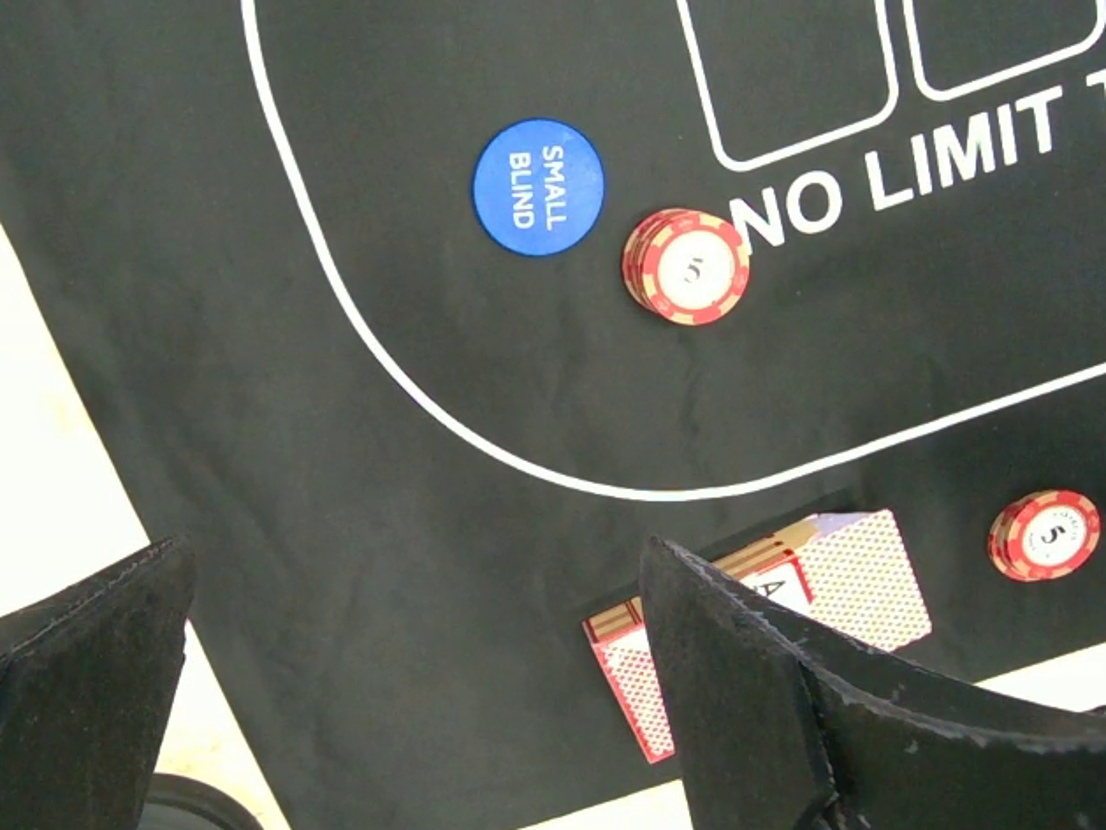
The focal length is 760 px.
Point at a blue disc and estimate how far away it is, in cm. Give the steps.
Location: (537, 183)
Edges: (538, 120), (538, 255)
Size in the image = 255 − 120 = 135 px
Actual size ≈ 4.8 cm
Distance = focal length × actual size / size in the image = 760 × 4.8 / 135 = 27.0 cm
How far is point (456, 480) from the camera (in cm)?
31.0
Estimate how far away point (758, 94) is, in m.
0.277
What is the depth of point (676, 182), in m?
0.283
